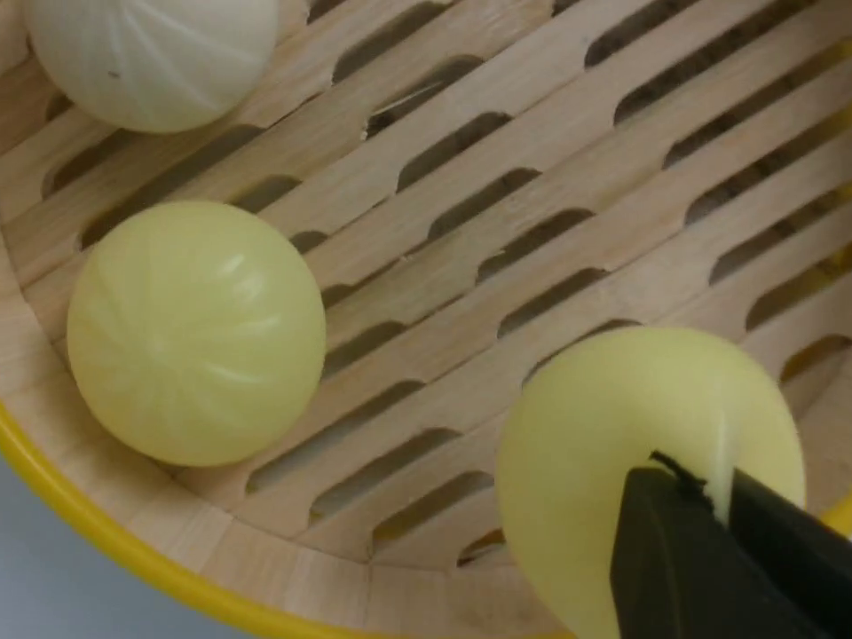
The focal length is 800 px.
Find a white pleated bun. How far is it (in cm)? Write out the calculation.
Location: (153, 54)
Edges: (43, 67), (265, 67)
Span in pixels = 265 - 43 = 222 px
Physical span ≈ 4.4 cm
Distance = focal length * physical span / span in pixels = 800 * 4.4 / 222 = 15.9 cm
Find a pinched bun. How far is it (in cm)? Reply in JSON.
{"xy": [624, 409], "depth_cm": 11.9}
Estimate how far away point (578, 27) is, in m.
0.181
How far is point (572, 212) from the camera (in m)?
0.186
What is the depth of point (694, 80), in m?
0.182
